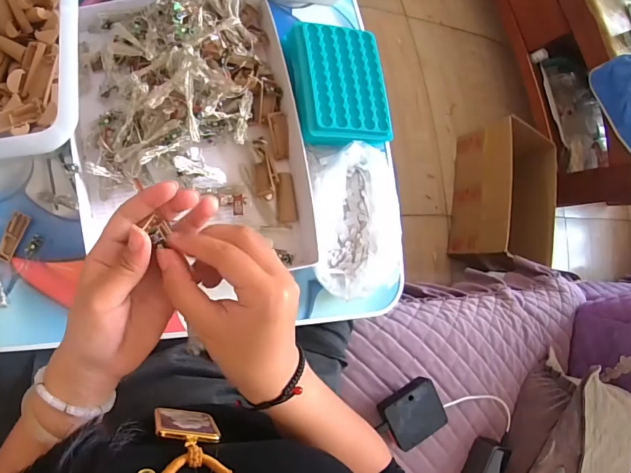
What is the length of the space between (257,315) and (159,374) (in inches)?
7.95

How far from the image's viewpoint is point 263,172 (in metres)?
0.445

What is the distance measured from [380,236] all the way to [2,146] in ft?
1.230

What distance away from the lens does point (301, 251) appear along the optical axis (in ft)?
1.523

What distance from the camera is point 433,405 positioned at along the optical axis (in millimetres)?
551

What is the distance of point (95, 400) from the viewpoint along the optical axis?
0.262m

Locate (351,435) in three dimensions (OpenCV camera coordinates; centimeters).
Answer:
(3.5, 15.2, 32.7)

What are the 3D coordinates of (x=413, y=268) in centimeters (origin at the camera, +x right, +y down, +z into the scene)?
(26.8, 7.9, 119.3)

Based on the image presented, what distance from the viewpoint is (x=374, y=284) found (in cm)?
46.4

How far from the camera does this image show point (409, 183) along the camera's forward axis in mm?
1213

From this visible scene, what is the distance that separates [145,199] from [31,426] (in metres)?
0.183

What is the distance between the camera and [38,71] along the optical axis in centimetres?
30.4

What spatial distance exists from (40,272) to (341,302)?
303 mm

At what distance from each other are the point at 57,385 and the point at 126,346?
0.059m

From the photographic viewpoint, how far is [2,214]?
1.170ft

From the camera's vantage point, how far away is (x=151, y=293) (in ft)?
0.878

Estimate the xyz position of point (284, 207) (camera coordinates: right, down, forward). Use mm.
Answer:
(-30, -29, 453)

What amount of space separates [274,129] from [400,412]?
1.238ft
